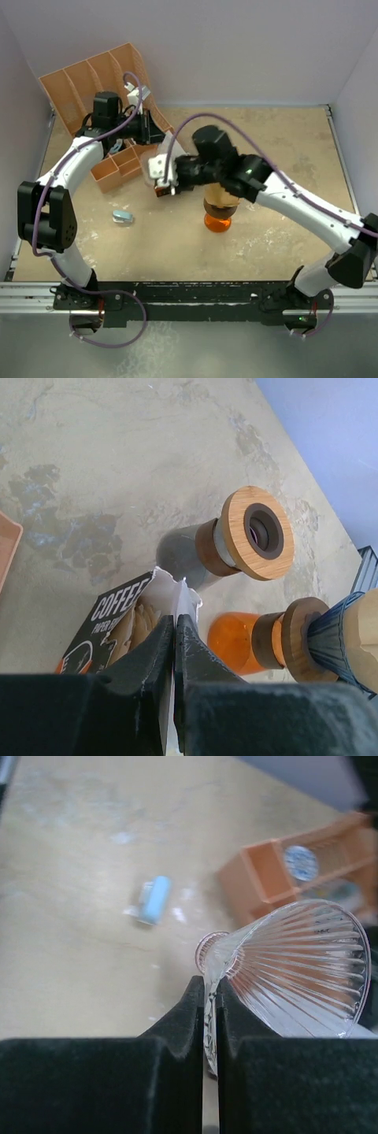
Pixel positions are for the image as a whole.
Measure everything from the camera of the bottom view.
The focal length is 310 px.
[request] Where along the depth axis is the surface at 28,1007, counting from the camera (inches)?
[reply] 14.8 in.
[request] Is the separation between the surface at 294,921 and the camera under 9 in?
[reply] Yep.
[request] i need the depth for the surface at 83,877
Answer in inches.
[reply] 16.9 in.
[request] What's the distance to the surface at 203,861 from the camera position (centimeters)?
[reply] 50.4 cm.
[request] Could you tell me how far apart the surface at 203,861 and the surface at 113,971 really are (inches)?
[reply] 8.9 in.
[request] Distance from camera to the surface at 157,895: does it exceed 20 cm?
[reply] Yep.
